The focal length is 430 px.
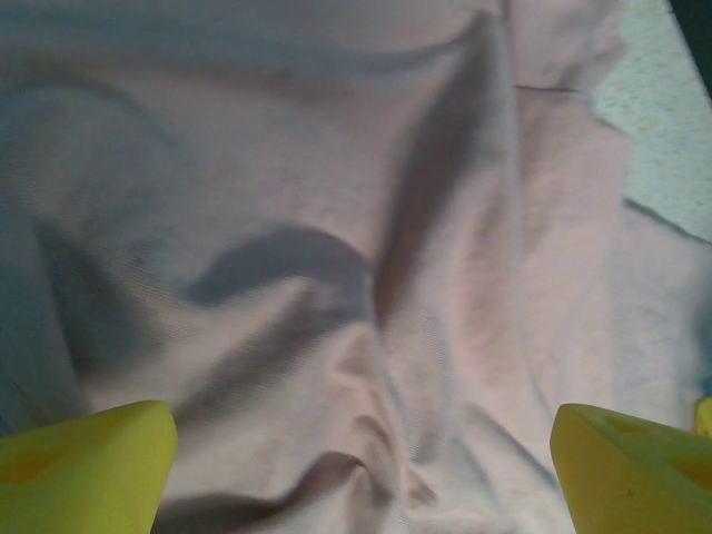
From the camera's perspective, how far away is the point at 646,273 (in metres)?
0.284

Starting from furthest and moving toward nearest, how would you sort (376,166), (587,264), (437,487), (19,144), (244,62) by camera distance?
(587,264) → (437,487) → (376,166) → (244,62) → (19,144)

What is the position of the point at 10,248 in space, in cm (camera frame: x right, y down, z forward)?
(-7.5, -0.4, 9.3)

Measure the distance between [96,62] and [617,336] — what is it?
0.972ft

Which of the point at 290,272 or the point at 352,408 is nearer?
the point at 290,272

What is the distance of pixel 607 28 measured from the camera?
8.71 inches

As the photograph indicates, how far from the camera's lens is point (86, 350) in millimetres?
103

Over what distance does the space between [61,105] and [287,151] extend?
0.182ft

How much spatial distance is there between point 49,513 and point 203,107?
92 mm

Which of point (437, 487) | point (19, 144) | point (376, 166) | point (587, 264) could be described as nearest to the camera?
point (19, 144)

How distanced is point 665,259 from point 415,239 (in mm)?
239

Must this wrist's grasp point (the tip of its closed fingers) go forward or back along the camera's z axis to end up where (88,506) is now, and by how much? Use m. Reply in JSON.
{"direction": "back", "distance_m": 0.026}

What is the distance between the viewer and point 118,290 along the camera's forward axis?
0.346 feet

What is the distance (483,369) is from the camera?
193 mm

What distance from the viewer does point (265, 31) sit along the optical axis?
11.9cm

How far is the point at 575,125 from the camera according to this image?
0.214 m

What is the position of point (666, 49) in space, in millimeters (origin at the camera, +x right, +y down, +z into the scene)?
(191, -133, 263)

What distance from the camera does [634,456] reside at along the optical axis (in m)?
0.067

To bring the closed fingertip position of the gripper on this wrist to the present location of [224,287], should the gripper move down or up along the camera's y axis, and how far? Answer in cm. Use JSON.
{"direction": "up", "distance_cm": 2.8}

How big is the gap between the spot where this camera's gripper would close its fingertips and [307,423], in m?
0.055

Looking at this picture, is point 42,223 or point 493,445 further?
point 493,445

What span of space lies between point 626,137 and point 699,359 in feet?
0.789

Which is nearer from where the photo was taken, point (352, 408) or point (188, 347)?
point (188, 347)

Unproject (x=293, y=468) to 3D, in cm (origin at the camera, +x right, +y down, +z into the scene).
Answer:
(-2.1, 6.6, 14.1)

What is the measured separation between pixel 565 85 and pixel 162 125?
185mm

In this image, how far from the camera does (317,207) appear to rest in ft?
0.443

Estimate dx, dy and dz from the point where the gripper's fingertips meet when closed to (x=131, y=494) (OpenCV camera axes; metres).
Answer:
(-0.042, 0.008, -0.015)
